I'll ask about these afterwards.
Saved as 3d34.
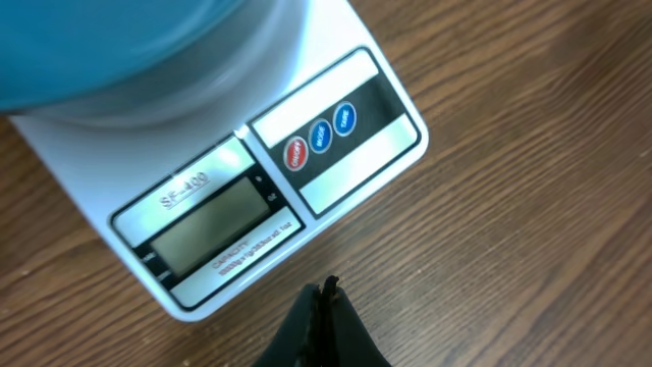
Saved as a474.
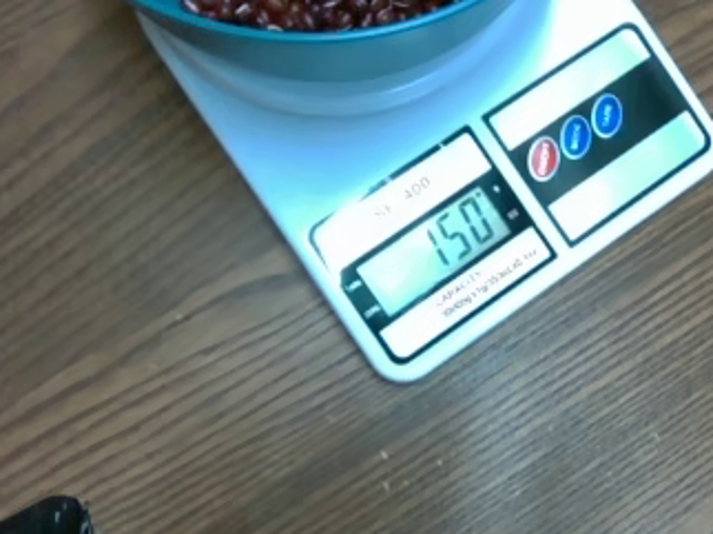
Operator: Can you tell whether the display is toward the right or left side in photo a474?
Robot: Right
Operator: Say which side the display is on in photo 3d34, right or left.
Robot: Left
